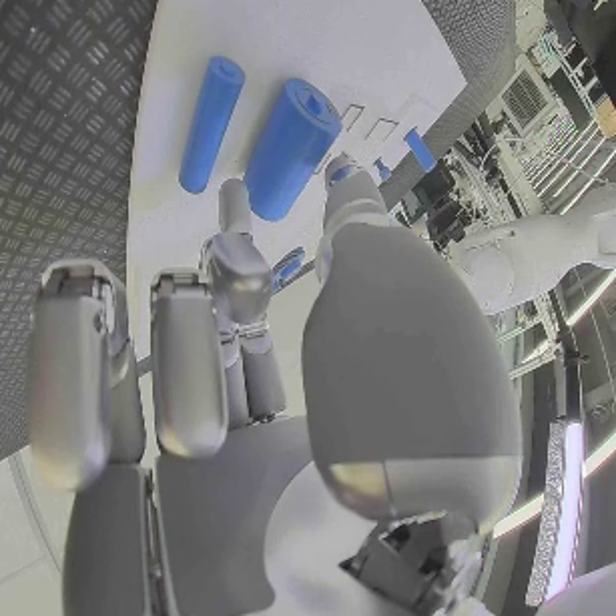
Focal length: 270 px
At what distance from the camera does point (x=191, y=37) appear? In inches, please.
2.6

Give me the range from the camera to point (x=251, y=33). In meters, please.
0.078

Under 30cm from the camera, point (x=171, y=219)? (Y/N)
Y

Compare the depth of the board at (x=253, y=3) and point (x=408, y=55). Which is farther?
point (x=408, y=55)

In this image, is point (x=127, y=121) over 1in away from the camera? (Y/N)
Y

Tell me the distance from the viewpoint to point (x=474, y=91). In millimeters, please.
319

